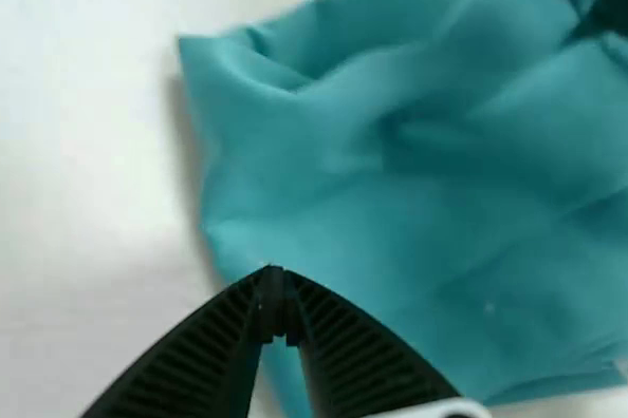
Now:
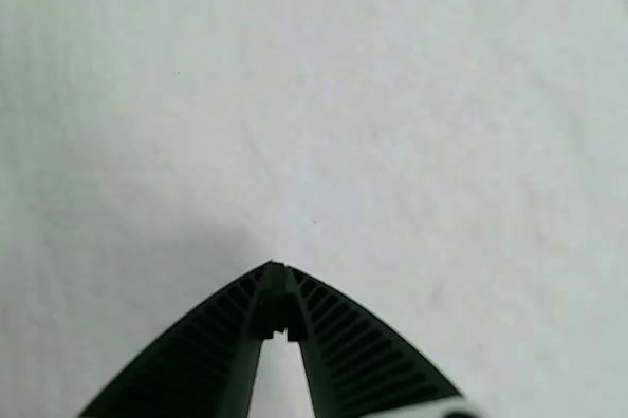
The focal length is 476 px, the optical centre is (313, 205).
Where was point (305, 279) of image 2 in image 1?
on the gripper
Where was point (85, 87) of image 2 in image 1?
out of view
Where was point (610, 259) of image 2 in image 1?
hidden
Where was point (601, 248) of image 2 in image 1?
hidden
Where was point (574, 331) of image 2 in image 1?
out of view
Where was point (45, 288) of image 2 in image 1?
out of view
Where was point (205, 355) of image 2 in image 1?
on the gripper
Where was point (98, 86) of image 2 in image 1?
out of view
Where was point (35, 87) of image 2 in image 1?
out of view
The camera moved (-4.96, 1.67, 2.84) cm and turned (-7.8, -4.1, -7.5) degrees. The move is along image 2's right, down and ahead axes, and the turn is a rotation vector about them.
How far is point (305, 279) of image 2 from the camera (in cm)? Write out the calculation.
Same point in image 1: it moves with the camera, so can't triangulate
Depth ~ 11.9 cm
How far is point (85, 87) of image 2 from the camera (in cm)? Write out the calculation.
Same point in image 1: out of view, so can't triangulate
Depth ~ 15.9 cm
